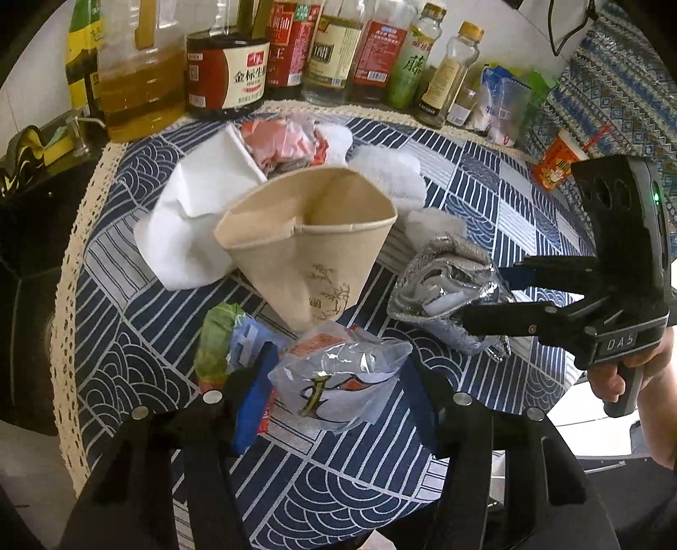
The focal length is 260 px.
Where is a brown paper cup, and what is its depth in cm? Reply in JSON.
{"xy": [306, 235], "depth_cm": 10.5}
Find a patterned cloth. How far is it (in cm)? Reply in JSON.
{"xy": [309, 488], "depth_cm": 11.8}
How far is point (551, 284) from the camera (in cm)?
15.3
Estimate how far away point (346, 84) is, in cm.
27.8
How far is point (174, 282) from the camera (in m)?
0.132
